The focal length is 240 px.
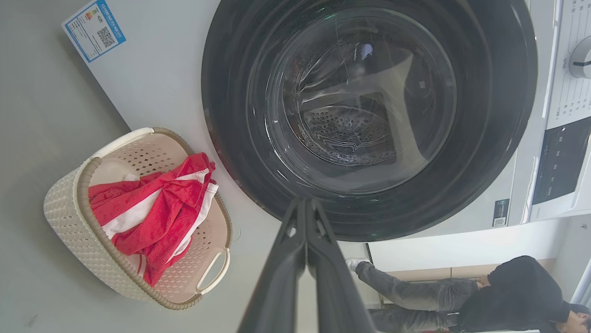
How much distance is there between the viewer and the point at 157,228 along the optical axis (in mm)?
302

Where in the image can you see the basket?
[66,207]

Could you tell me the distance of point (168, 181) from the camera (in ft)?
1.045

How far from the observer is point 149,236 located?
0.972 feet

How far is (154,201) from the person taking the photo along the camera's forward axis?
0.304m

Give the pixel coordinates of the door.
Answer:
(232, 62)

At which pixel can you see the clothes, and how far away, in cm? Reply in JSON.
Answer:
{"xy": [166, 207], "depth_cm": 31.0}
